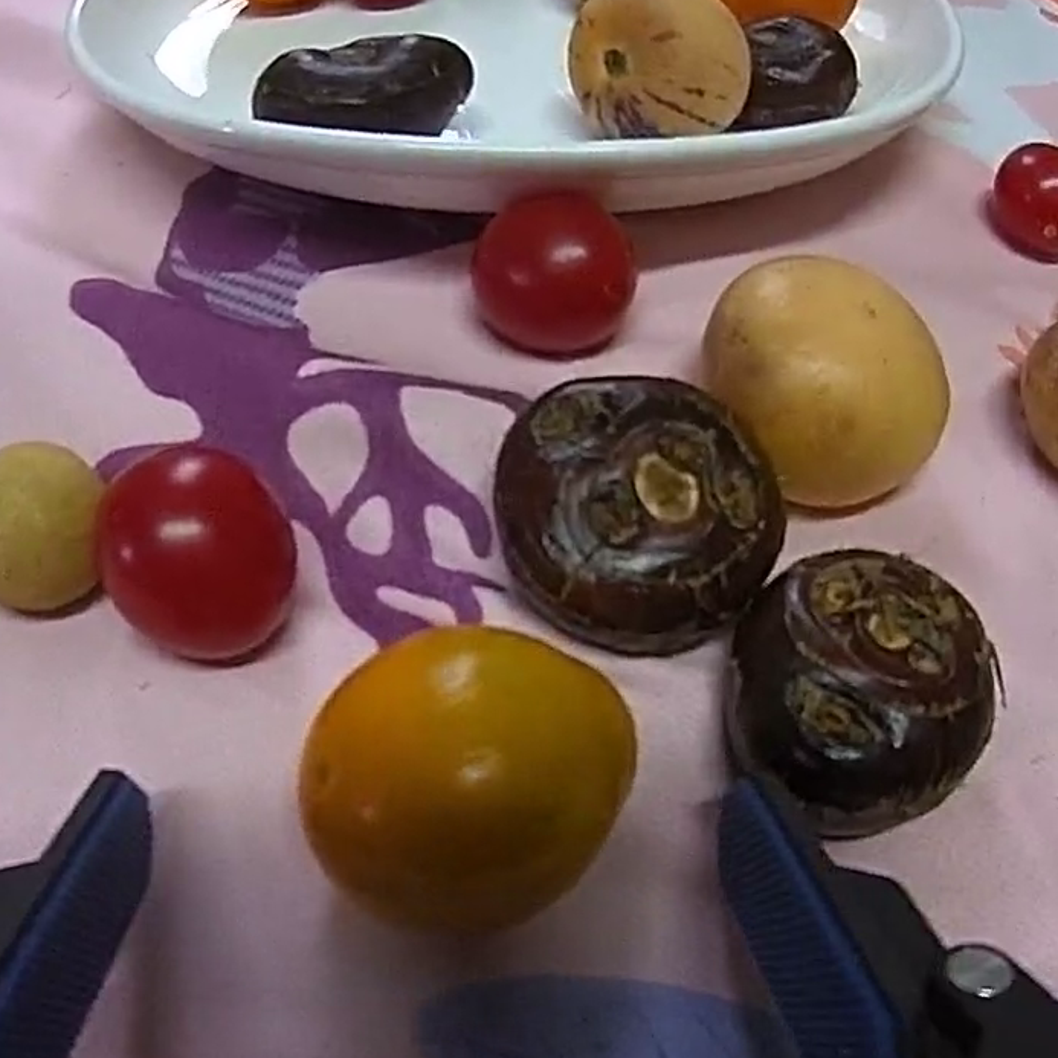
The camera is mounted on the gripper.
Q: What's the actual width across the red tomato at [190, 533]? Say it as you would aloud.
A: three centimetres
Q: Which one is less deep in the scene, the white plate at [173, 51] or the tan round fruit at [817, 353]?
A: the tan round fruit
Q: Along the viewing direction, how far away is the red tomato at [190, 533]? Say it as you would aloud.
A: thirteen centimetres
